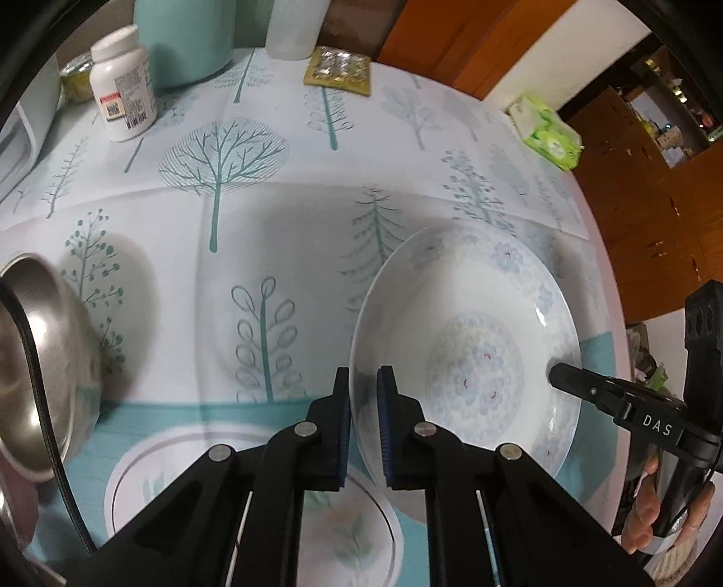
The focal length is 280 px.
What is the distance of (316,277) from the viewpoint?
16.6cm

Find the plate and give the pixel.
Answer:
(135, 478)

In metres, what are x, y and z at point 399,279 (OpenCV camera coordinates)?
(0.020, -0.013, 0.138)

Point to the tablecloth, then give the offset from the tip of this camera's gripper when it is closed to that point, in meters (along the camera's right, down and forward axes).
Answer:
(270,216), offset (-0.057, -0.092, 0.036)

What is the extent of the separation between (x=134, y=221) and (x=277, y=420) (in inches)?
6.24

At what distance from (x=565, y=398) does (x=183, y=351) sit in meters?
0.252

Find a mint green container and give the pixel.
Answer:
(185, 35)

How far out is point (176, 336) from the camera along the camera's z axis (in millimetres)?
130

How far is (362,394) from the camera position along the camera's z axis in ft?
0.375

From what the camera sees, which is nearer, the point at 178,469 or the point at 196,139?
the point at 178,469

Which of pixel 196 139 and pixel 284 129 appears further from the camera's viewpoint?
pixel 284 129

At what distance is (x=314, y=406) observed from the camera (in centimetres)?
9.3

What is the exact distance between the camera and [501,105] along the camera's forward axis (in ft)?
1.127

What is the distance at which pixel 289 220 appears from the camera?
0.170 m

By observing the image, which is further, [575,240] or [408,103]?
[575,240]

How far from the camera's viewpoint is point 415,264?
143 millimetres

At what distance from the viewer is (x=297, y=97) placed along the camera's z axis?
20.2cm

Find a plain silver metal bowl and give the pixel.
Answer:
(66, 361)

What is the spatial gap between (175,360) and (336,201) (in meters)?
0.146

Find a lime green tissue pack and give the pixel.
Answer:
(548, 135)

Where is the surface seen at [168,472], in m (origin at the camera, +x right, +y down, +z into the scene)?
(-0.108, 0.094, 0.108)

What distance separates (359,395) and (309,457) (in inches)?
1.74

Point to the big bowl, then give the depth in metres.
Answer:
(465, 356), 0.155 metres
